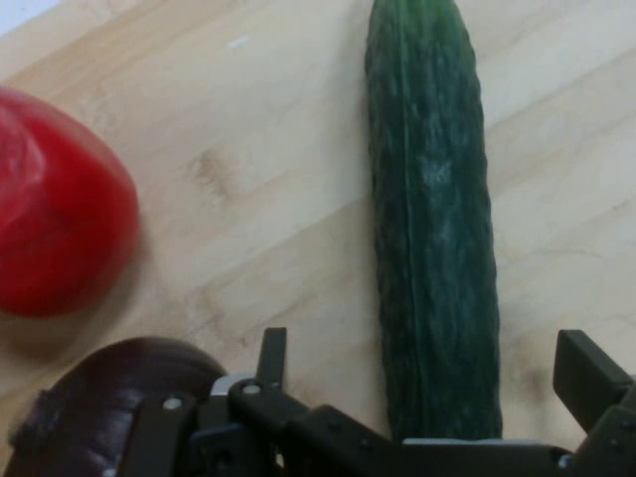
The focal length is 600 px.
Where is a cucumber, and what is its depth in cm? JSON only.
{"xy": [431, 201], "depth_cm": 19.3}
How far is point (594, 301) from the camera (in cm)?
21.6
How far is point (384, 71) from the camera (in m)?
0.20
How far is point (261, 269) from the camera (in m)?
0.23
